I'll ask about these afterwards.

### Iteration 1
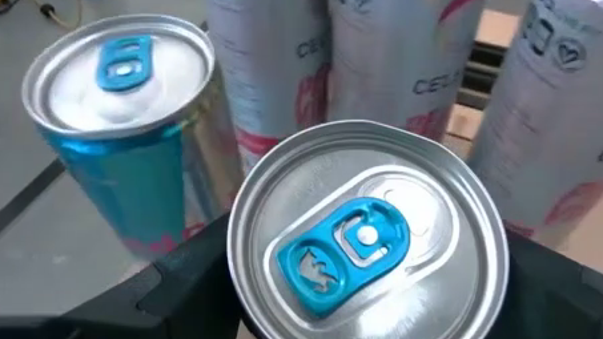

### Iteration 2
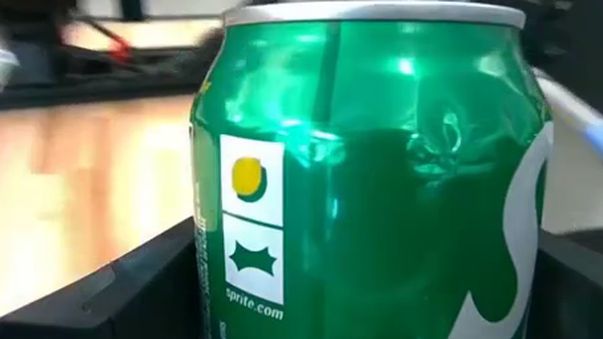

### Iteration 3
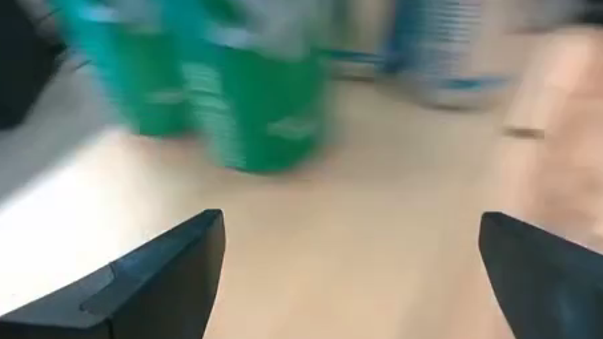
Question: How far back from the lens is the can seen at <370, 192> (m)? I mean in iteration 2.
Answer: 0.060

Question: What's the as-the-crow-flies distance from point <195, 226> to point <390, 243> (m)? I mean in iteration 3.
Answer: 0.095

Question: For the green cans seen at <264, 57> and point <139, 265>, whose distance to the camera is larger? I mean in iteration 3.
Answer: green cans seen at <264, 57>

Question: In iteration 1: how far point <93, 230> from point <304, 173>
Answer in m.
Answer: 1.437

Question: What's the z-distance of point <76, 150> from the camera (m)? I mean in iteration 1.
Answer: 0.112

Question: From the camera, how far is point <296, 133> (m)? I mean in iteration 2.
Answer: 0.062

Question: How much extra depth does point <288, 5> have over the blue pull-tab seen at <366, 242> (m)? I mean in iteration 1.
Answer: 0.079

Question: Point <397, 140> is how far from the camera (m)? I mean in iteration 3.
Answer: 0.208

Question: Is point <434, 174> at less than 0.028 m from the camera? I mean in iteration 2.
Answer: no

